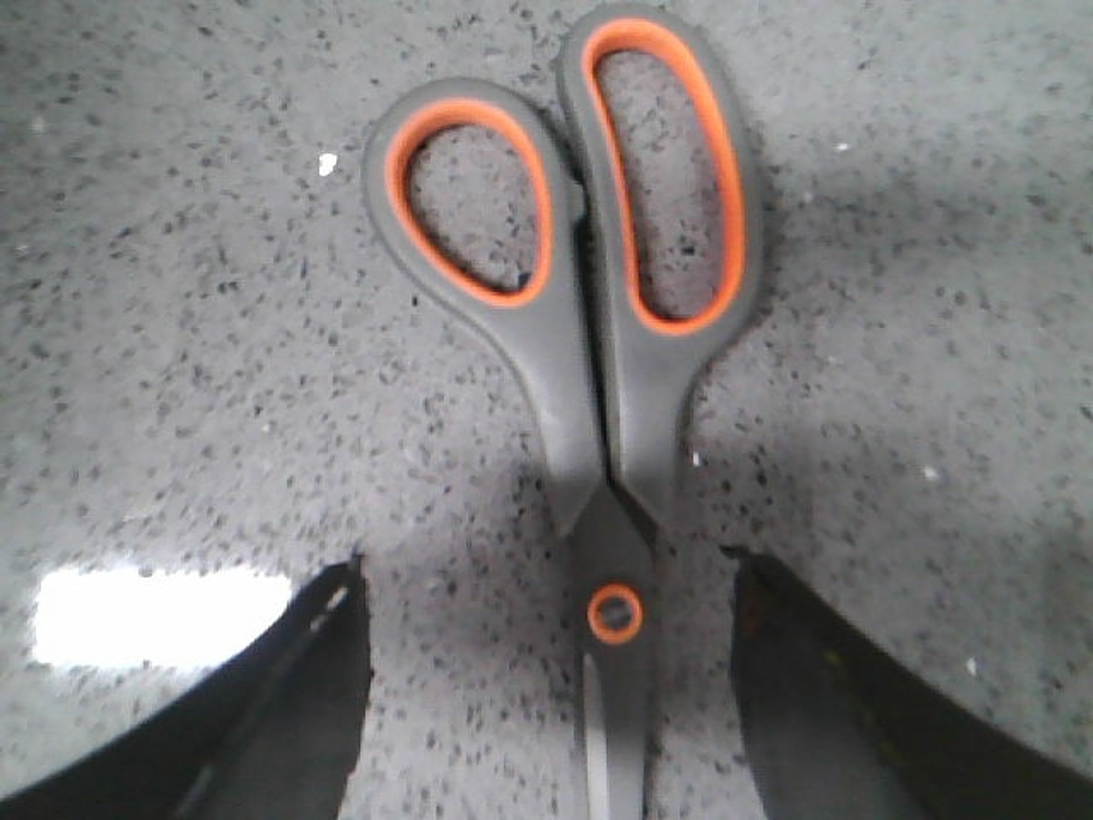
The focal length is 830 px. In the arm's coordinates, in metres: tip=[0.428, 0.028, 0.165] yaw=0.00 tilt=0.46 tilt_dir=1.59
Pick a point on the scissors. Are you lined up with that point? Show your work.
Scissors: pixel (608, 374)
Spot straight below the gripper: (559, 573)
Error right in the image ≈ 0.011 m
Error up in the image ≈ 0.039 m
Image right, in the arm's axes = (cos(yaw), sin(yaw)) = (cos(0.00), sin(0.00)) = (1.000, 0.000)
Image up, in the arm's axes = (-sin(yaw), cos(yaw)) = (0.000, 1.000)
Move = error right × image right + error up × image up = 0.011 × (1.000, 0.000) + 0.039 × (0.000, 1.000) = (0.011, 0.039) m
Target = tip + move = (0.428, 0.028) + (0.011, 0.039) = (0.439, 0.067) m
Length of the move = √(0.011² + 0.039²) = 0.041 m
Lined up (within 0.02 m)? 0.041 ≥ 0.02, so no
